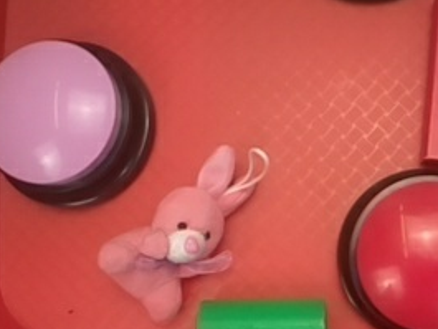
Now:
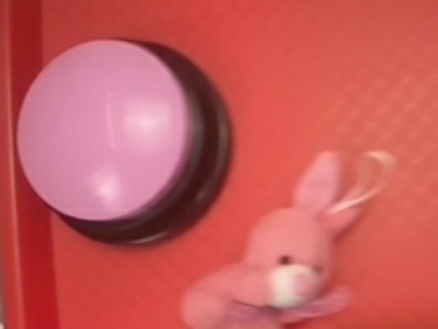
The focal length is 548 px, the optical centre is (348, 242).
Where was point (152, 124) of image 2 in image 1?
[90, 111]
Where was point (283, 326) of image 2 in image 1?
[179, 279]
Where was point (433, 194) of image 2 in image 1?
[310, 186]
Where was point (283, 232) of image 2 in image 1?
[184, 204]
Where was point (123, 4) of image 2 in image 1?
[75, 9]
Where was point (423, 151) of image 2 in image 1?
[306, 152]
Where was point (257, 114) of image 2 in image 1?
[176, 111]
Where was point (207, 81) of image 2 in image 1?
[138, 80]
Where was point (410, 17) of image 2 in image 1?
[306, 45]
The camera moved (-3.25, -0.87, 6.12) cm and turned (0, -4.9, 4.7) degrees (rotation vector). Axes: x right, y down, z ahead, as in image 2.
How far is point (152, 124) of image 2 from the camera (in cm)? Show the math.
In image 1: (90, 111)
Lens distortion: too large to triangulate
Estimated depth ≈ 20.2 cm
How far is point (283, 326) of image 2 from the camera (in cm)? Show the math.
In image 1: (179, 279)
Lens distortion: small
With the camera's turn undone = (179, 279) rotated by (0, 4.9, -4.7) degrees = (233, 290)
Parallax in x = 233 - 283 = -50 px
Pixels from centre = 233 - 348 = -115 px
Depth = (focal length × move right - pixels from centre × move ahead) / parallax = (548 × (-3.25) - (-115) × 6.12) / (-50) = (-1781 - (-703.8)) / (-50) = -1077.2 / (-50) = 21.5 cm
